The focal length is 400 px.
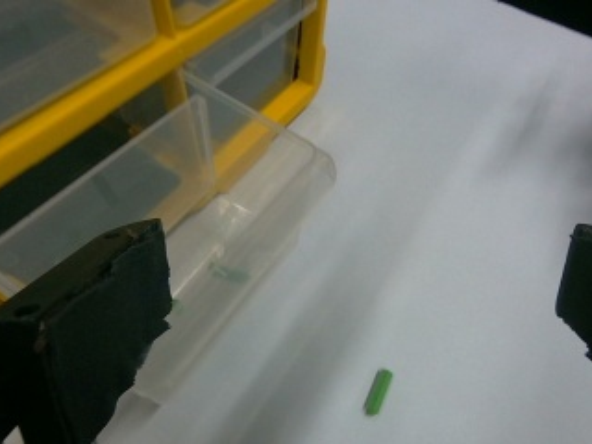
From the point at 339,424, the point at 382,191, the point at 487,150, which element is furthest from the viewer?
the point at 487,150

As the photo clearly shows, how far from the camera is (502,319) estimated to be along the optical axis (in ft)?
0.811

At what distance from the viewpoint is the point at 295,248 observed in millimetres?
266

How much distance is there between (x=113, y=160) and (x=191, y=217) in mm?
105

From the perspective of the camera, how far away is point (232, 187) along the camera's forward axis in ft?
0.941

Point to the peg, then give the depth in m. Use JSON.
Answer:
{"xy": [378, 391], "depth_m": 0.217}

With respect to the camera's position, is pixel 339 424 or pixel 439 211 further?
pixel 439 211

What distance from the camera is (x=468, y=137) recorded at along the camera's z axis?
33.5 centimetres

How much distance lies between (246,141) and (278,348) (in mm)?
117

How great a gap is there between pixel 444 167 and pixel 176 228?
0.682 feet

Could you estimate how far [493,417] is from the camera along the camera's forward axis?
8.48 inches

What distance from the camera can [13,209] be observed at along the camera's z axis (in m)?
0.166

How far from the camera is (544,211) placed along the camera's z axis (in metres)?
0.296

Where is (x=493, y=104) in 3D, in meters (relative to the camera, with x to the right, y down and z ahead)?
(0.184, -0.110, 0.361)

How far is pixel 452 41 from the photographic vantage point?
41.1 centimetres

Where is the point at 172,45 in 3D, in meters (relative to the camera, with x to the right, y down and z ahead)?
(-0.055, -0.080, 0.185)

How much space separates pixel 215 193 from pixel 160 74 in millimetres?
98

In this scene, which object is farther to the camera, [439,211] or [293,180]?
[439,211]
